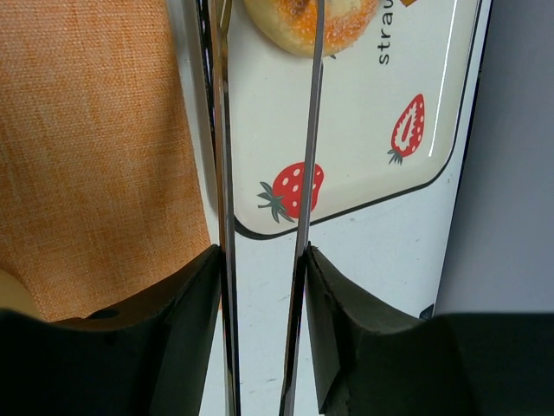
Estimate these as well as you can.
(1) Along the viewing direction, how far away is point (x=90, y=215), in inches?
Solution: 7.8 inches.
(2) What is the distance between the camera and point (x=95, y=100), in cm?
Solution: 17.7 centimeters.
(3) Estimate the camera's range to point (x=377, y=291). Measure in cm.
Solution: 41.9 centimeters.
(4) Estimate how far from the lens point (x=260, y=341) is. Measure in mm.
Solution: 334 millimeters.
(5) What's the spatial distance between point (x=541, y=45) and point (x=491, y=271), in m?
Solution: 0.270 meters.
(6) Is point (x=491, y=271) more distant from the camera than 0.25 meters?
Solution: Yes.
